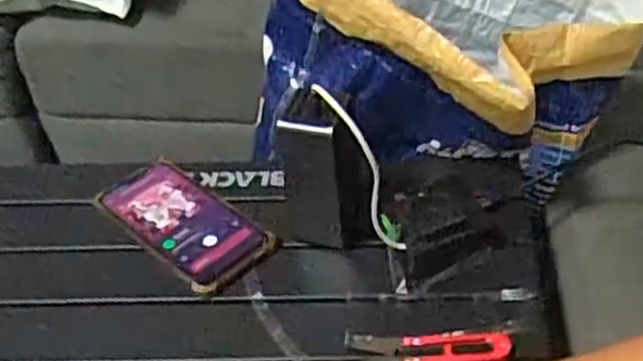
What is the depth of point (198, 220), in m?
0.662
